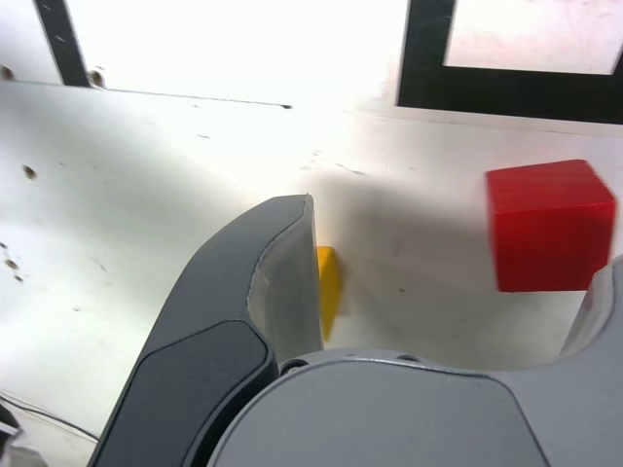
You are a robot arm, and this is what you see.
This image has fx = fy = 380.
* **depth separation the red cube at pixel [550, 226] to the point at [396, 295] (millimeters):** 88
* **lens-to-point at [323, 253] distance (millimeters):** 222
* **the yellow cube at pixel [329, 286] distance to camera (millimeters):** 223
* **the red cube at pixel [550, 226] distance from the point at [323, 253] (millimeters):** 116
